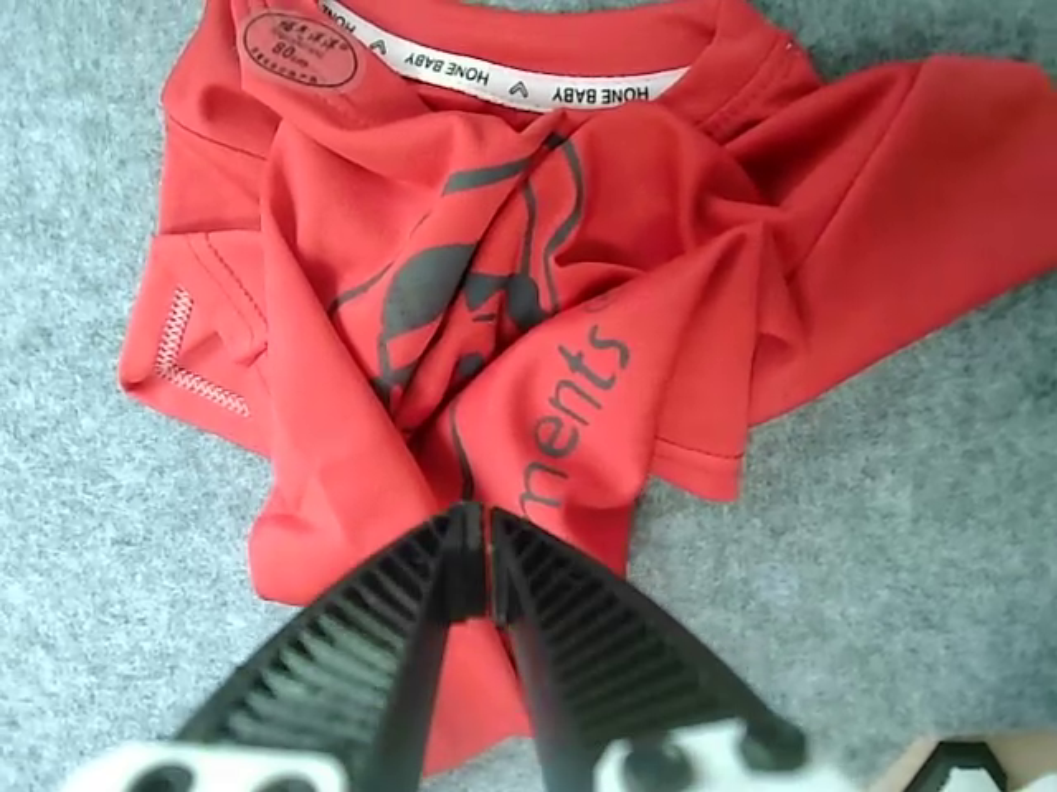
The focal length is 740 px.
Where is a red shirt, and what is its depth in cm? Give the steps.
Location: (497, 297)
Opposite edges: (137, 301), (985, 301)
Size in pixels = 985 - 137 = 848 px
Real size ~ 24.3 cm
Distance = focal length * real size / size in pixels = 740 * 24.3 / 848 = 21.2 cm
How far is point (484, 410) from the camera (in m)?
0.202
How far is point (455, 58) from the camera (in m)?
0.204
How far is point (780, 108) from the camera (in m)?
0.186
